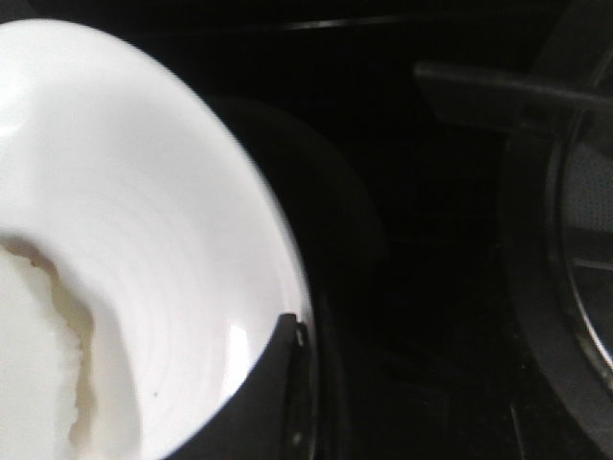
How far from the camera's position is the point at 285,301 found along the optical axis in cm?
11.8

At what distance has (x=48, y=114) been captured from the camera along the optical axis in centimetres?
14.4

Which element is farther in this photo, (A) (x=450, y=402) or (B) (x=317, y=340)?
(A) (x=450, y=402)

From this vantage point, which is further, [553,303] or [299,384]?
[553,303]

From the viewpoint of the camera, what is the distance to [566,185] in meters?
0.13

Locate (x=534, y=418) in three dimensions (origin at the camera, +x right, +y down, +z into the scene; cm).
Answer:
(6.9, 6.0, 14.2)

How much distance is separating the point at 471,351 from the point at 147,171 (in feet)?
0.37

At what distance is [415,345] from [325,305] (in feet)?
0.23

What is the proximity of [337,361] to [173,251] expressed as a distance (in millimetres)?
74

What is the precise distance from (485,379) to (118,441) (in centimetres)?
11.3

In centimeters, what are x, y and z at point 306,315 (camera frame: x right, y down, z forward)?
(0.1, 2.2, 10.6)

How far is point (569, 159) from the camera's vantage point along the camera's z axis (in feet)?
0.42

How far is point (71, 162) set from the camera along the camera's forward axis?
147mm

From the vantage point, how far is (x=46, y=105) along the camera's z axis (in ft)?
0.47

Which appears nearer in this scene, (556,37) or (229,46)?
(556,37)

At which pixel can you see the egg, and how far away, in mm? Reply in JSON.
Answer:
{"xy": [29, 375], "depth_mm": 149}

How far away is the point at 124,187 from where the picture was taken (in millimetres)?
141

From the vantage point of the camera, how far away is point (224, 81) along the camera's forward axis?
0.18 meters
